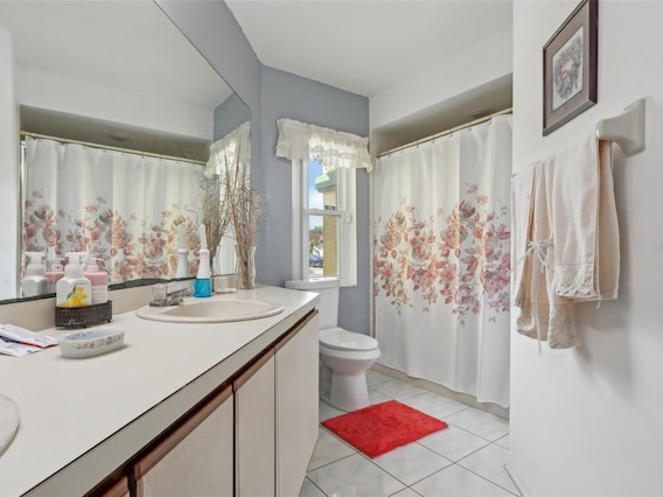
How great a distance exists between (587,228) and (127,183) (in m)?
1.45

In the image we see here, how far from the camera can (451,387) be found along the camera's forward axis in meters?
2.51

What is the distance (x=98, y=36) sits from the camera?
3.64 feet

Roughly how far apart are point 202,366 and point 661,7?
4.14 feet

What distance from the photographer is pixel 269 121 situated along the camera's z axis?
8.42 ft

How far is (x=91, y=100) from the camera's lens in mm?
1107

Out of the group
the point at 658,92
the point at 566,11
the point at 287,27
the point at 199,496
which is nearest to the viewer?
the point at 199,496

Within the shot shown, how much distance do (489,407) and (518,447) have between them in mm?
776

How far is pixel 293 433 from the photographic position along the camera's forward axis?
128 cm

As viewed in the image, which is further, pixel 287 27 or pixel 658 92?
pixel 287 27

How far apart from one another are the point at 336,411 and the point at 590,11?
2228 mm

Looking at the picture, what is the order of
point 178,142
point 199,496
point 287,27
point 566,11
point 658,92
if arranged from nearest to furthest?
point 199,496 → point 658,92 → point 566,11 → point 178,142 → point 287,27

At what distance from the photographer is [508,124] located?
7.18ft

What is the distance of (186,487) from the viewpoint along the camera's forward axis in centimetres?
58

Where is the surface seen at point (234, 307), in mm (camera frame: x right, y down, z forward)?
(-402, 242, 1491)

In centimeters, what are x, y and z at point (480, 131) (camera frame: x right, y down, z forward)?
(94, -74, 233)

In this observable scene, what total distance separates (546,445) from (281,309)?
1081mm

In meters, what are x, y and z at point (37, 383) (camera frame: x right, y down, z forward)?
(-0.46, 0.21, 0.56)

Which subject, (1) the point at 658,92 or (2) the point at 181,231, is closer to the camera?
(1) the point at 658,92

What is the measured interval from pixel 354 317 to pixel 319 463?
1372 millimetres

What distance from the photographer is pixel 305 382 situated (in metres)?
1.47

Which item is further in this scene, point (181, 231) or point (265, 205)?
point (265, 205)

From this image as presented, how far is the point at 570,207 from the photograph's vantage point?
1.07 m
